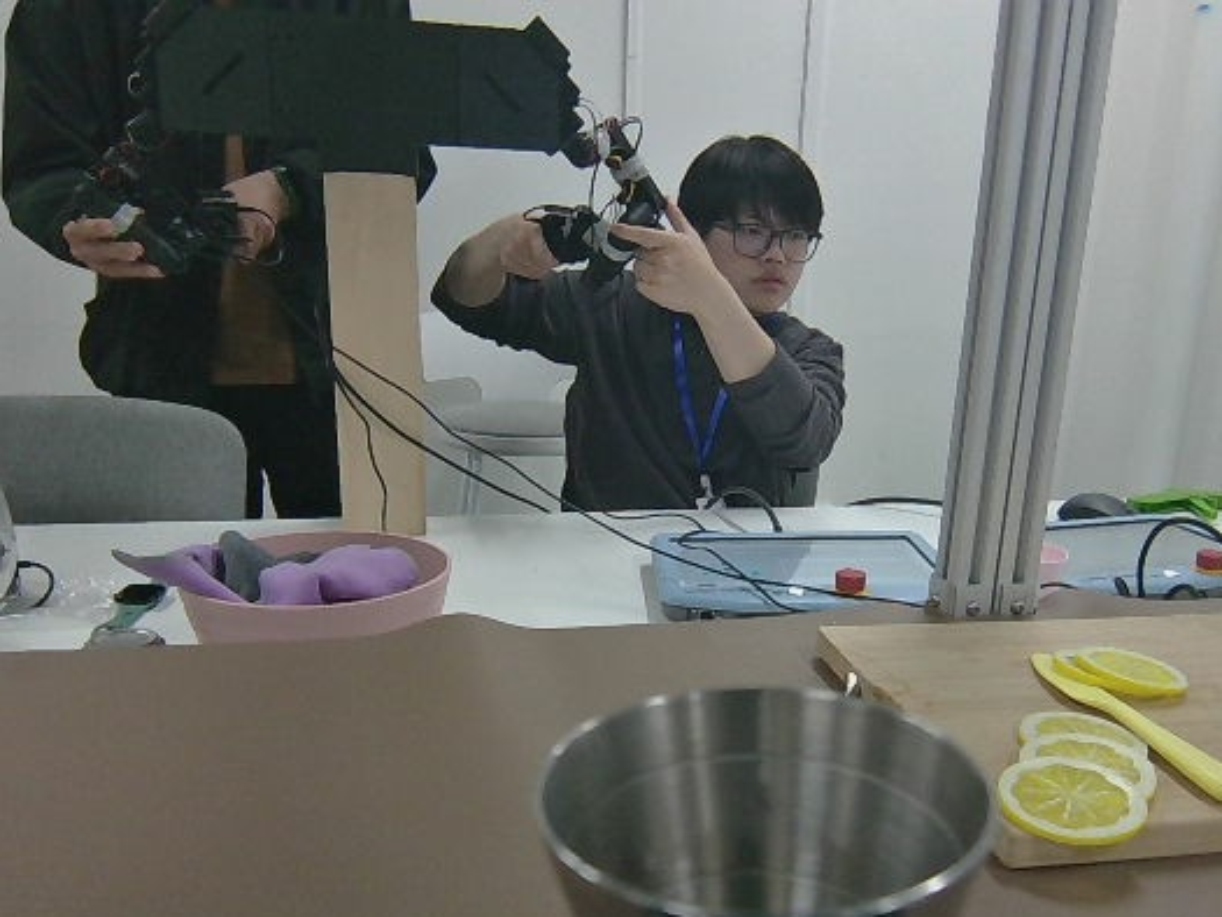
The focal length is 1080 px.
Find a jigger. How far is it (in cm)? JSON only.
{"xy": [769, 850], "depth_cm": 20.1}
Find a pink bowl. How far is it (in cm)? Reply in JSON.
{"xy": [219, 622], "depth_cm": 72.1}
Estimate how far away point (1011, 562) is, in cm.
71.1
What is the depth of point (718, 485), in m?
1.54
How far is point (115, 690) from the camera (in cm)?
57.0
